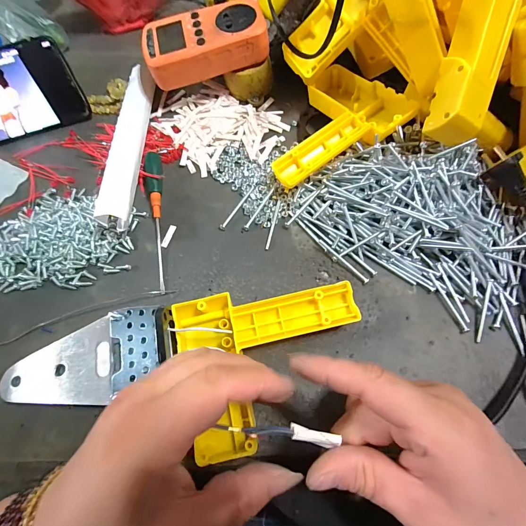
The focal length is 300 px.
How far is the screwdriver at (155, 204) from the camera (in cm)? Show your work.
Edge pixels: (156, 153), (160, 293)
Actual size across the view ~ 13.5 cm
Apparent size = sqrt((160 - 156)**2 + (293 - 153)**2) = 140 px
Depth = focal length * actual size / apparent size = 300 * 13.5 / 140 = 28.9 cm
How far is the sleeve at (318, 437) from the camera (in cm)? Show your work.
Edge pixels: (290, 430), (341, 444)
Actual size across the view ~ 2.8 cm
Apparent size = sqrt((341 - 290)**2 + (444 - 430)**2) = 53 px
Depth = focal length * actual size / apparent size = 300 * 2.8 / 53 = 15.8 cm
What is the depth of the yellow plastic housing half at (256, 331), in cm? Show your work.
Edge pixels: (176, 350), (361, 319)
Actual size across the view ~ 14.6 cm
Apparent size = sqrt((361 - 176)**2 + (350 - 319)**2) = 188 px
Depth = focal length * actual size / apparent size = 300 * 14.6 / 188 = 23.3 cm
